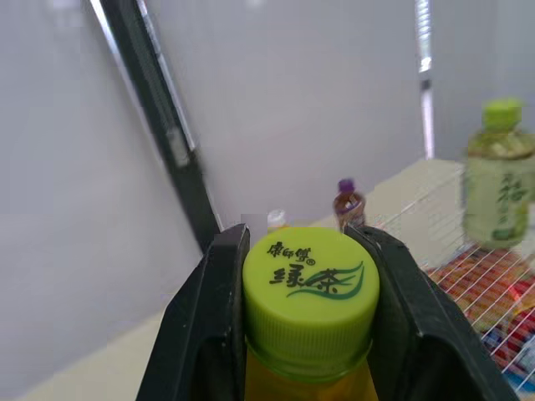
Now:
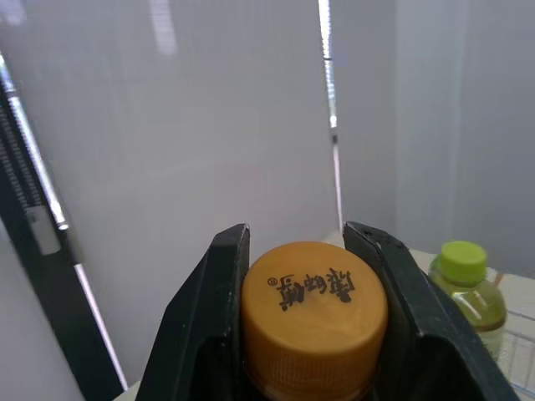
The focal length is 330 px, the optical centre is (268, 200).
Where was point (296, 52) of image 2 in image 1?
out of view
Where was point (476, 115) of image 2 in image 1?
out of view
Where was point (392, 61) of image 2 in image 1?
out of view
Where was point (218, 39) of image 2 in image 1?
out of view
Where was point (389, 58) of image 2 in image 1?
out of view
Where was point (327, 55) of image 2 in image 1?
out of view
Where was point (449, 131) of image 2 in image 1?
out of view
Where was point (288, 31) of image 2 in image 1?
out of view
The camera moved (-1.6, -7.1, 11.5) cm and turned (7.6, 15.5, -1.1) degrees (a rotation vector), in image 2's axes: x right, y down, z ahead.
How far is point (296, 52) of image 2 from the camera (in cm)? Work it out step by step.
Match in image 1: out of view, so can't triangulate
Estimated depth ≈ 78.8 cm
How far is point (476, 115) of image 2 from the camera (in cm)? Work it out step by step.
Match in image 1: out of view, so can't triangulate
Estimated depth ≈ 79.5 cm
